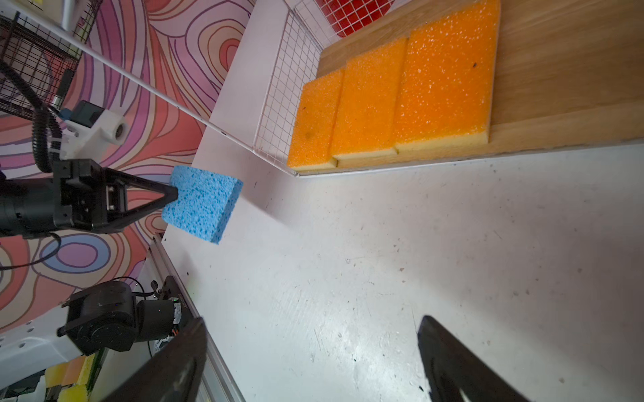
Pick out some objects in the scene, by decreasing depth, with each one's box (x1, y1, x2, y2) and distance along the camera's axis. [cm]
orange sponge: [287, 70, 343, 171], 27.5 cm
orange sponge: [331, 38, 407, 160], 22.9 cm
orange sponge: [395, 0, 500, 152], 18.3 cm

